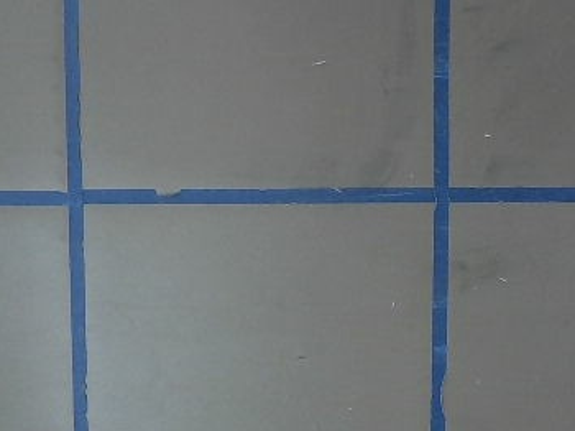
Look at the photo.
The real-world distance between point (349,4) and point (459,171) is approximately 130 millimetres.
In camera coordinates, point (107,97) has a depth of 511 millimetres.
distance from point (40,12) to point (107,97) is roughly 71 millimetres
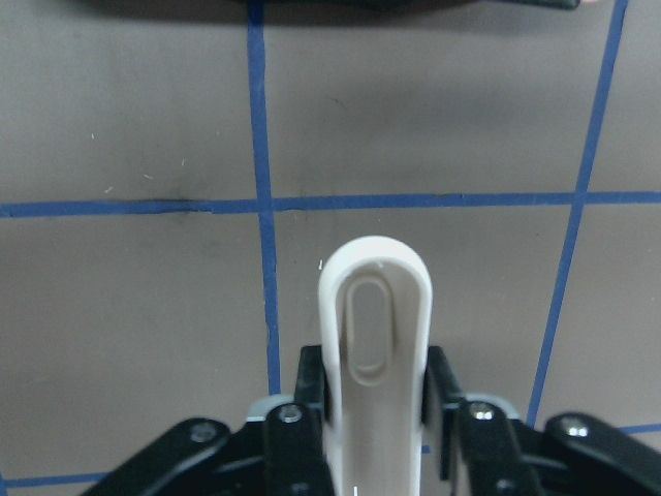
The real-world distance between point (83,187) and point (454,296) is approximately 284 millimetres.
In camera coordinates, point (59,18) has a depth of 282 millimetres.
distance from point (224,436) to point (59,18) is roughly 286 millimetres
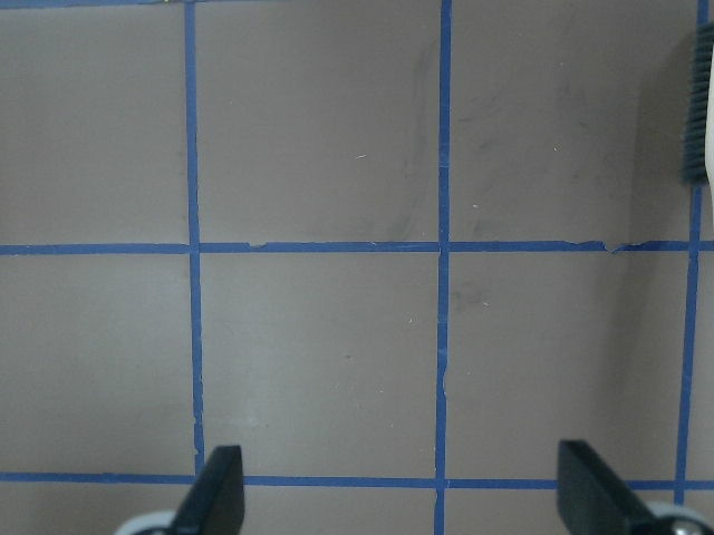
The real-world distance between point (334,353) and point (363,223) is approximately 132 millimetres.
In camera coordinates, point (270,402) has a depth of 521 millimetres.
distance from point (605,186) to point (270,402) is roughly 387 millimetres
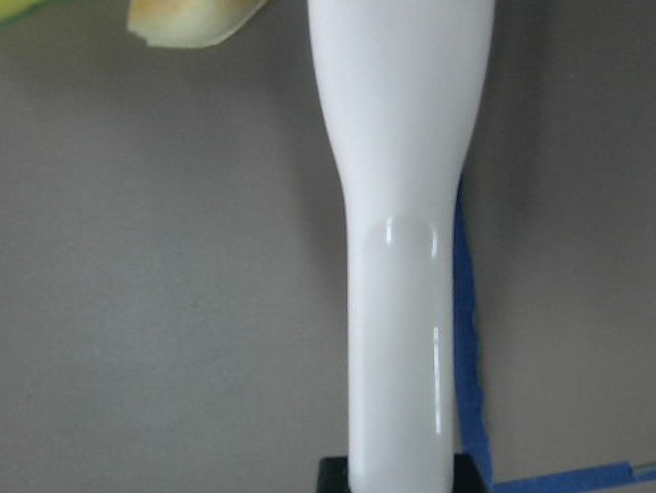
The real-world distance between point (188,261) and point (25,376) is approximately 67 millimetres.
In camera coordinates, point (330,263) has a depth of 195 millimetres.
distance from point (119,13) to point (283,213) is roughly 72 millimetres
